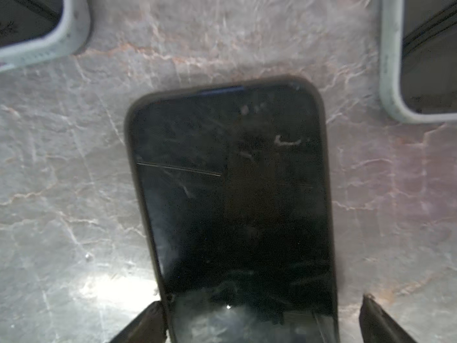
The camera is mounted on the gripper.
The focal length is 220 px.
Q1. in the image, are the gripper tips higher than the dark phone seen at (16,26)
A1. No.

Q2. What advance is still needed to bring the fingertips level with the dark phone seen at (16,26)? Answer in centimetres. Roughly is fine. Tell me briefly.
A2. Approx. 3 cm.

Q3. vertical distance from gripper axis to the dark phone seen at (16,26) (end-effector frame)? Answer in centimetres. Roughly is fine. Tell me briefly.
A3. Just 10 cm up.

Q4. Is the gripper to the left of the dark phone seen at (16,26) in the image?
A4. No

